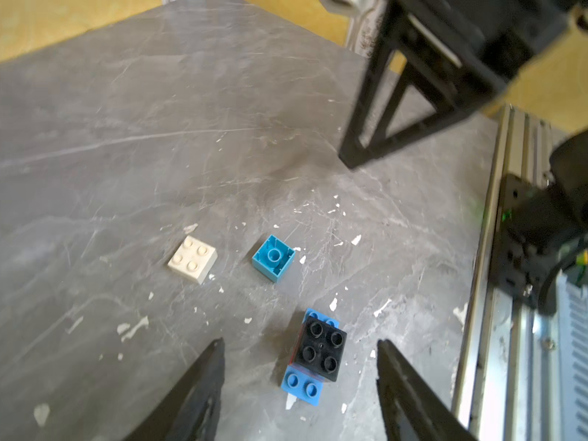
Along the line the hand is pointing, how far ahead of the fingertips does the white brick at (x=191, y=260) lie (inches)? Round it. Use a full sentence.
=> For the fingertips to be even with the white brick at (x=191, y=260), the arm must advance 5 inches.
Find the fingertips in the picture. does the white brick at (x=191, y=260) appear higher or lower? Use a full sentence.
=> In the picture, the white brick at (x=191, y=260) appears higher than the fingertips.
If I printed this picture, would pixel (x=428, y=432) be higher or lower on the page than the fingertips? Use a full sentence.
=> Pixel (x=428, y=432) is lower in the picture.
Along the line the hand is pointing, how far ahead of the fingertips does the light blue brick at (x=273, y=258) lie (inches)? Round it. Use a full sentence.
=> For the fingertips to be even with the light blue brick at (x=273, y=258), the arm must advance 6 inches.
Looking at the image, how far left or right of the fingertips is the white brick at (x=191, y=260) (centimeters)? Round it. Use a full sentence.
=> The side-to-side move that centers the gripper on the white brick at (x=191, y=260) is 10 centimeters left.
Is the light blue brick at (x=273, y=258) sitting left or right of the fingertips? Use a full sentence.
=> To center on the light blue brick at (x=273, y=258), the arm must translate left.
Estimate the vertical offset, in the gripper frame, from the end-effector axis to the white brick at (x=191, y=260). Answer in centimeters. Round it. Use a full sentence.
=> The TCP, moving up or down in gripper coordinates to center on the white brick at (x=191, y=260), needs to go 5 centimeters down.
